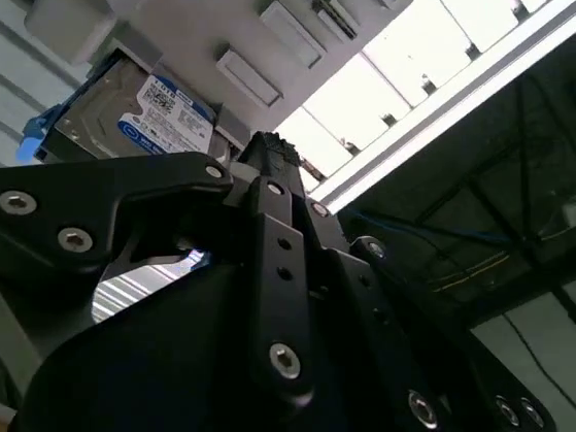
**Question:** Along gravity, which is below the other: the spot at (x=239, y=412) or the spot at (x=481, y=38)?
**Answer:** spot at (x=481, y=38)

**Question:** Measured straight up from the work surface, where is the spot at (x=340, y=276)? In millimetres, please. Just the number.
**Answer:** 259

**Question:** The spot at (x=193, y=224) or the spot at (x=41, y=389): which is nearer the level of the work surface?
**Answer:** spot at (x=193, y=224)

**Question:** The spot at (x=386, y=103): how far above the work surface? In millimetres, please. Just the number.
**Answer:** 0

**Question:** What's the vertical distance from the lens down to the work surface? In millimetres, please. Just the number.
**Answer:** 327

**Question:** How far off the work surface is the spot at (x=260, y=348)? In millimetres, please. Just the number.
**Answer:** 287

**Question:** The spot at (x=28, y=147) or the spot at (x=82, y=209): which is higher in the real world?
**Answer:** spot at (x=82, y=209)

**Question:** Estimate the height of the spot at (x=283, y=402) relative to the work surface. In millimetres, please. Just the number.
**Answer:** 295

